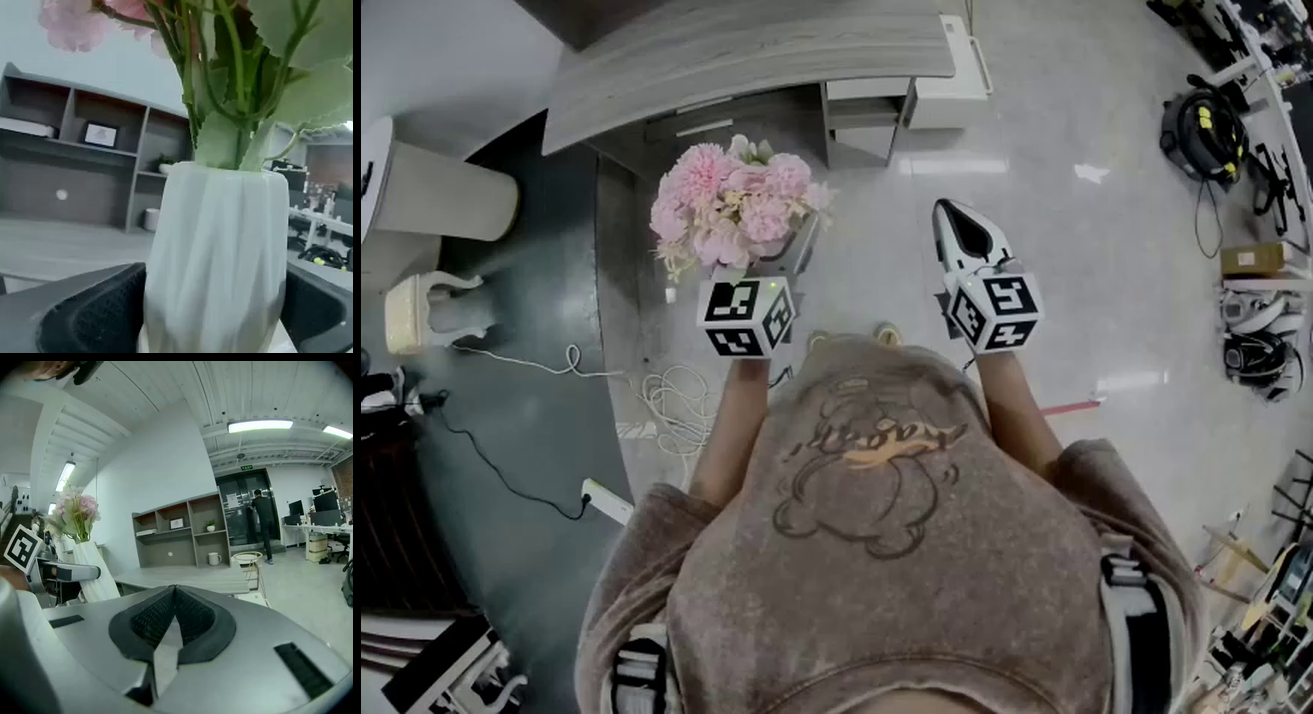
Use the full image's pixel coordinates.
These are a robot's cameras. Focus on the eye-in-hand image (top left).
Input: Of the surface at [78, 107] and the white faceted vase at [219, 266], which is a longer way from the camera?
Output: the surface at [78, 107]
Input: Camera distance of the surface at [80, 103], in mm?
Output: 769 mm
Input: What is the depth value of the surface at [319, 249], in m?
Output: 1.609 m
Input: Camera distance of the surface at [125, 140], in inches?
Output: 34.1 in
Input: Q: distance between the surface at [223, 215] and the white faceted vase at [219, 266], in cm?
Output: 2.2 cm
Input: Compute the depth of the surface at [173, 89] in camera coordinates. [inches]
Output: 35.4 in
